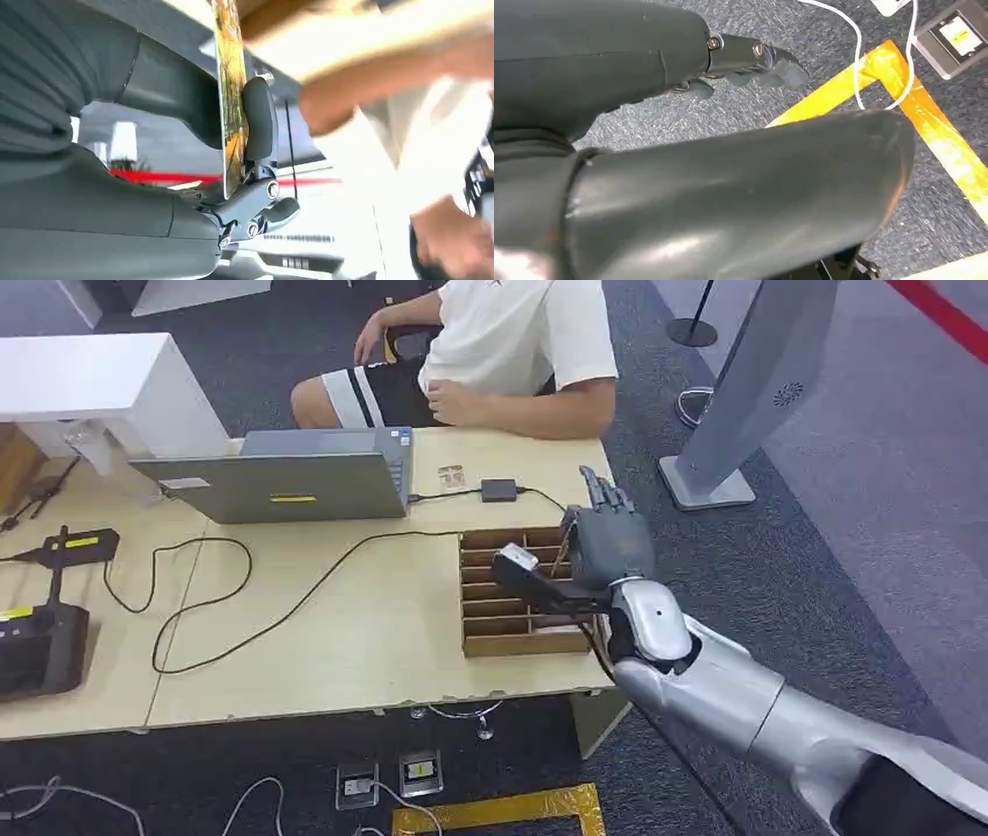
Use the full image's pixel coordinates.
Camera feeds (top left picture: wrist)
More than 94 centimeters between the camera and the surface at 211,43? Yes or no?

Yes

